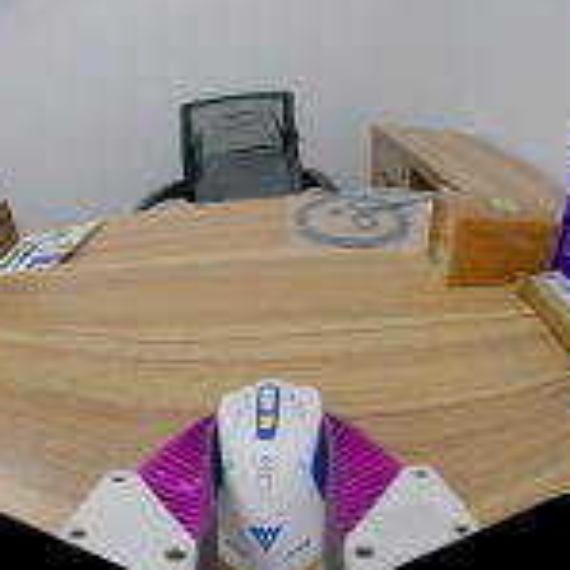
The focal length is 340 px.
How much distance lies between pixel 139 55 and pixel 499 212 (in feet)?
5.318

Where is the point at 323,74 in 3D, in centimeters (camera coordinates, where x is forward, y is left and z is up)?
(126.8, -18.6, 93.2)

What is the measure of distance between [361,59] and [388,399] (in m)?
1.508

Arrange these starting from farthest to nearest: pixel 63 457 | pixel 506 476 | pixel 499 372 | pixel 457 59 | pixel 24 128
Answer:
pixel 24 128 > pixel 457 59 > pixel 499 372 > pixel 63 457 > pixel 506 476

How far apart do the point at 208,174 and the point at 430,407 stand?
3.220 ft

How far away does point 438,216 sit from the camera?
312mm

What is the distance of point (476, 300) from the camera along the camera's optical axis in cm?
28.6

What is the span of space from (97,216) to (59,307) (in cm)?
158.3

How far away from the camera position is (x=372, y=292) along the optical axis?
30.8 centimetres

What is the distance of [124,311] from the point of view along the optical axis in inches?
12.08

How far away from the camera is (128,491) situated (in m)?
0.081

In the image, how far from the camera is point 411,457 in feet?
0.564

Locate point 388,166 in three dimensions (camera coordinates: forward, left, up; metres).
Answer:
(1.004, -0.339, 0.383)

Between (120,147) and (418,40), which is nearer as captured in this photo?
(418,40)

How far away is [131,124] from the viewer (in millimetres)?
1375

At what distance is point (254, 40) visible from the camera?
3.868 ft

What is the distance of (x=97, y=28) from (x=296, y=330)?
1.783 m

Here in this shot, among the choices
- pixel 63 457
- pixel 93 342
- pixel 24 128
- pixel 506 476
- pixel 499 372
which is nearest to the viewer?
pixel 506 476

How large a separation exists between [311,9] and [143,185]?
1202 millimetres

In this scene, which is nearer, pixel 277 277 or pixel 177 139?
pixel 277 277

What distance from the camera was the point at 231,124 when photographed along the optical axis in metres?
1.021

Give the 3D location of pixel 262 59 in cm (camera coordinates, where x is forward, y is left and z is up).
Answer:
(123.2, 8.2, 99.8)

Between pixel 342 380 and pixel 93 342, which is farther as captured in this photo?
pixel 93 342
